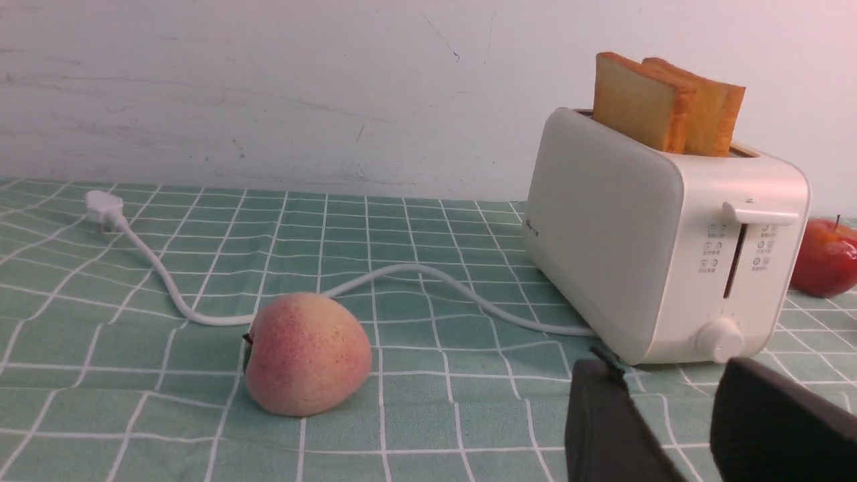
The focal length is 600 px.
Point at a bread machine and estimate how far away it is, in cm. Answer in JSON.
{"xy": [665, 231], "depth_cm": 40.2}
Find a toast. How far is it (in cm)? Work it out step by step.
Position in the image: (644, 96)
Endpoints: (629, 137), (652, 67)
Span in pixels = √((652 - 629)² + (137 - 67)²) = 74 px
Physical span ≈ 5.3 cm
Distance = focal length × physical span / span in pixels = 600 × 5.3 / 74 = 43.0 cm
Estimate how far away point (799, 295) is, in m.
0.652
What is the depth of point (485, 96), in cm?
73.5
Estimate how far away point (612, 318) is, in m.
0.454
